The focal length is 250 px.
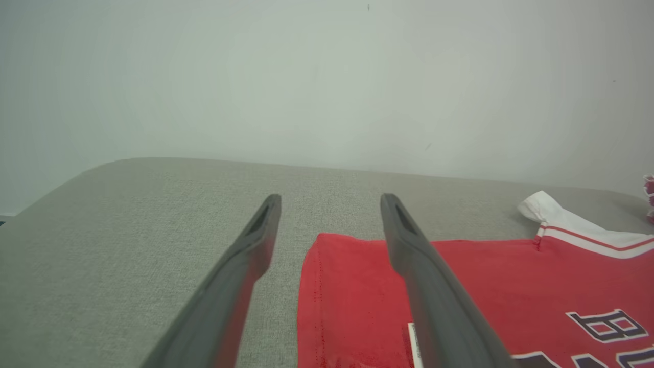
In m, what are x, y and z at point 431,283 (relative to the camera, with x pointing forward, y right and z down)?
(0.066, 0.028, 0.024)

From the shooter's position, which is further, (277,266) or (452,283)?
(277,266)

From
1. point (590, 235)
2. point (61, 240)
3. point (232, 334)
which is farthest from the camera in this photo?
point (590, 235)

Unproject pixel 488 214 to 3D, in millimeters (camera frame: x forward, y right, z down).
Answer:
(327, 217, 27)

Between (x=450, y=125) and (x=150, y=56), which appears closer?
(x=150, y=56)

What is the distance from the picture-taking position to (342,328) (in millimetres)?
175

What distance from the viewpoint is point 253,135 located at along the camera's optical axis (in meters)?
0.536

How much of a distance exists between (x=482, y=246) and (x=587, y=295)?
10.0cm

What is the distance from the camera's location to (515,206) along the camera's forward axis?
357 millimetres

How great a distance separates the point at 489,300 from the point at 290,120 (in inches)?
18.05

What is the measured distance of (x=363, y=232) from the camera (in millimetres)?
267

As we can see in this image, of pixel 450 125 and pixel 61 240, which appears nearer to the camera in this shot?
pixel 61 240

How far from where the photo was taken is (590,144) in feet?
1.904

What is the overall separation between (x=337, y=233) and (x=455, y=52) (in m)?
0.449

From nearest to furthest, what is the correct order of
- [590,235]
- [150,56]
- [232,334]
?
[232,334]
[590,235]
[150,56]

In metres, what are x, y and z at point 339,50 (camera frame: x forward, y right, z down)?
(0.462, 0.021, -0.273)

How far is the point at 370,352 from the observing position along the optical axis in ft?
0.535

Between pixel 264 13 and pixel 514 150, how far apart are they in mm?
620

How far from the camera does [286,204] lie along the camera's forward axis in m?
0.300

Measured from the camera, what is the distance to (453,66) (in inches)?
18.97

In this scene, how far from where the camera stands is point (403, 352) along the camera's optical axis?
0.536ft

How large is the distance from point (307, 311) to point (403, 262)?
0.425ft

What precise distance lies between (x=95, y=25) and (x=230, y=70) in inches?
9.88
